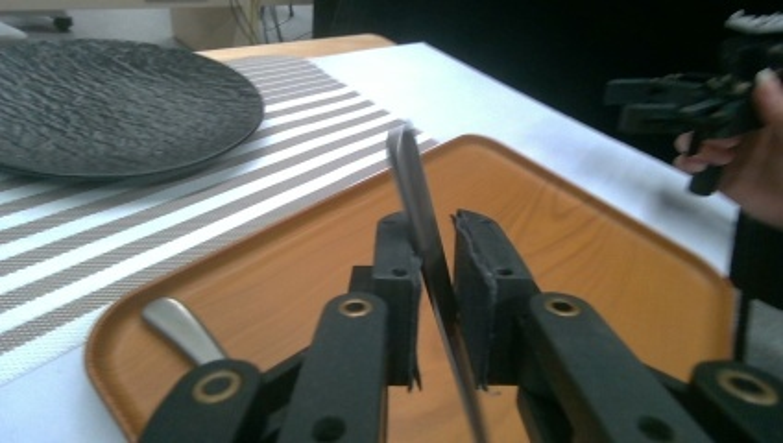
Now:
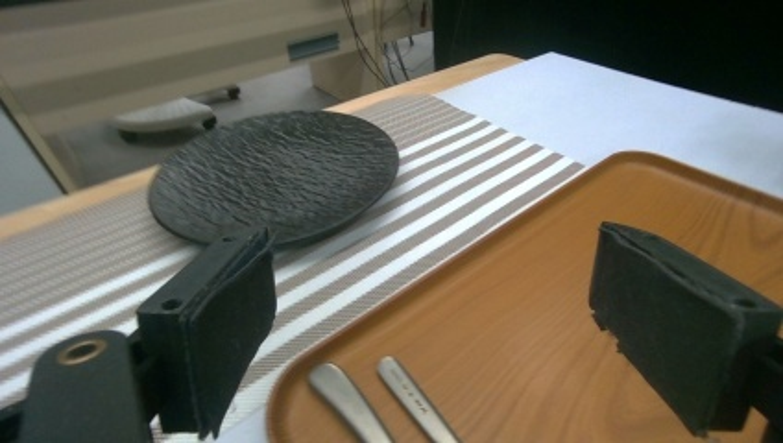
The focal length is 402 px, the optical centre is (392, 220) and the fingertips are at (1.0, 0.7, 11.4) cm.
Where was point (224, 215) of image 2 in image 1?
[41, 141]
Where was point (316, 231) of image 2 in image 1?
[163, 168]
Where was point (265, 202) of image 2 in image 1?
[100, 134]
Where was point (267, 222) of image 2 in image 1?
[101, 155]
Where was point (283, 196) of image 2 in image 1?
[125, 131]
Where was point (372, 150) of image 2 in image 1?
[235, 98]
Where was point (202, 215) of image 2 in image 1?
[7, 137]
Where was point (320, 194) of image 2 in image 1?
[171, 135]
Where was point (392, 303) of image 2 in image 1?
[237, 246]
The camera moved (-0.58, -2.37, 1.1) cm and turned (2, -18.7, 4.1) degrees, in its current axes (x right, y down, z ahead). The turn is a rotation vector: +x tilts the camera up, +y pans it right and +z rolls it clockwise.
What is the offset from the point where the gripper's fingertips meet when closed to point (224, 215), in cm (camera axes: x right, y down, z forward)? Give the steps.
Match in image 1: (41, 141)
Lens distortion: small
With the camera's turn undone = (41, 141) rotated by (-2, 18.7, -4.1) degrees = (224, 185)
Parallax in y = 185 - 215 = -30 px
Pixels from centre = 185 - 220 = -35 px
Depth = (focal length * move down - pixels from centre * move ahead) / parallax = (402 * (-2.37) - (-35) * 1.1) / (-30) = (-952.74 - (-38.5)) / (-30) = -914.24 / (-30) = 30.5 cm
Right of the camera = (x - centre x) * depth / focal length = (224 - 392) * 30.5 / 402 = -12.7 cm
Down from the camera = (y - centre y) * depth / focal length = (215 - 220) * 30.5 / 402 = -0.4 cm
From the fingertips = (right, down, depth) - fingertips = (-12.7, -0.4, 30.5) - (1.0, 0.7, 11.4) = (-13.7, -1.1, 19.1) cm
Is that point where the fingertips would close? no
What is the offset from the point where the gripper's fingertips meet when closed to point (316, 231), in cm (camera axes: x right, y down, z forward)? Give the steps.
Match in image 1: (163, 168)
Lens distortion: small
With the camera's turn undone = (163, 168) rotated by (-2, 18.7, -4.1) degrees = (312, 198)
Parallax in y = 198 - 231 = -33 px
Pixels from centre = 198 - 220 = -22 px
Depth = (focal length * move down - pixels from centre * move ahead) / parallax = (402 * (-2.37) - (-22) * 1.1) / (-33) = (-952.74 - (-24.2)) / (-33) = -928.54 / (-33) = 28.1 cm
Right of the camera = (x - centre x) * depth / focal length = (316 - 392) * 28.1 / 402 = -5.3 cm
Down from the camera = (y - centre y) * depth / focal length = (231 - 220) * 28.1 / 402 = 0.8 cm
From the fingertips = (right, down, depth) - fingertips = (-5.3, 0.8, 28.1) - (1.0, 0.7, 11.4) = (-6.3, 0.1, 16.7) cm
Is that point where the fingertips would close? no
